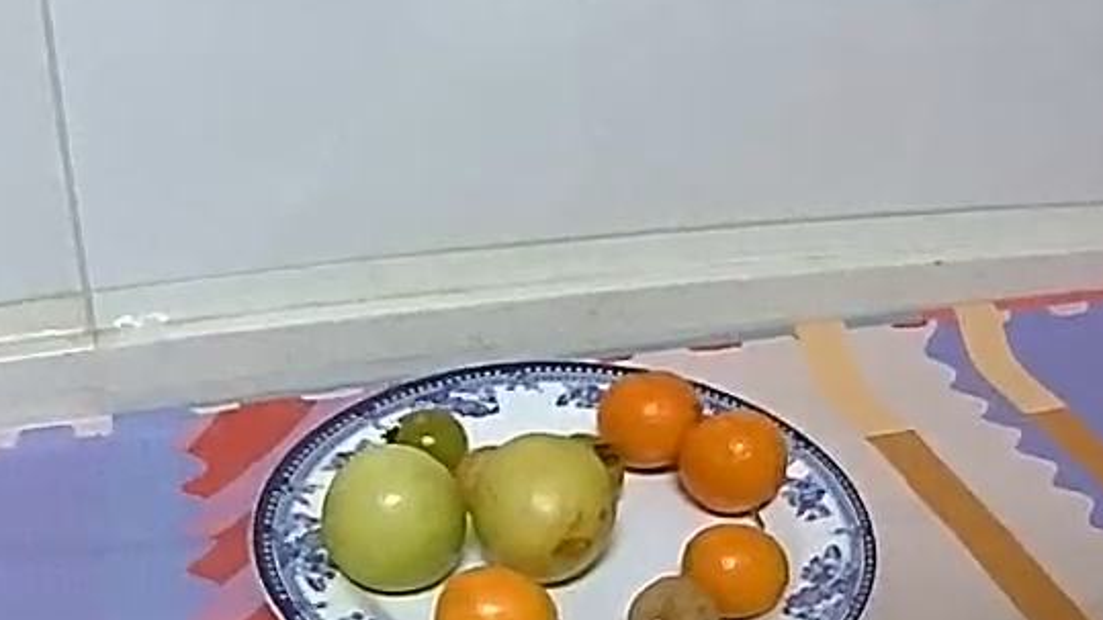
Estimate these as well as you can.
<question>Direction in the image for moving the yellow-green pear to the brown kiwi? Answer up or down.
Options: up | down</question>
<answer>down</answer>
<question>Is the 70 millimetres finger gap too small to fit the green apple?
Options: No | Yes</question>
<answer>No</answer>
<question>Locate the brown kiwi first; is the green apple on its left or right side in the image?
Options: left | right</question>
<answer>left</answer>
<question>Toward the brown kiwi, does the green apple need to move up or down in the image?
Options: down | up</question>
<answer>down</answer>
